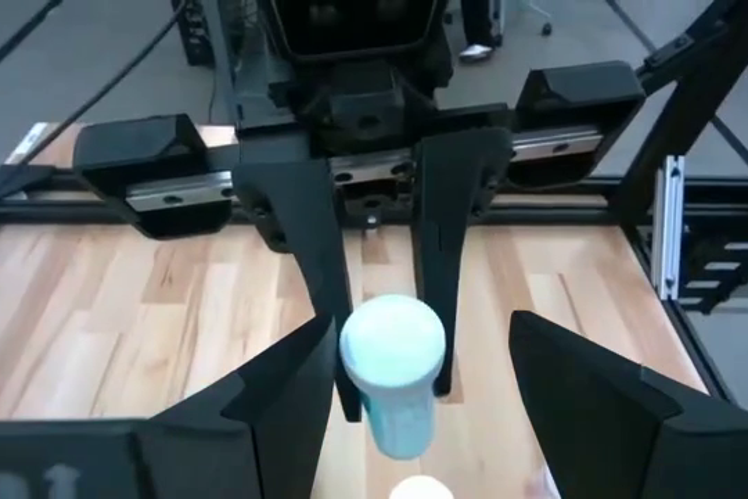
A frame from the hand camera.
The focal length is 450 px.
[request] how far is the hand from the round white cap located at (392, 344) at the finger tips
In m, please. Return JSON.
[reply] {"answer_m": 0.008}
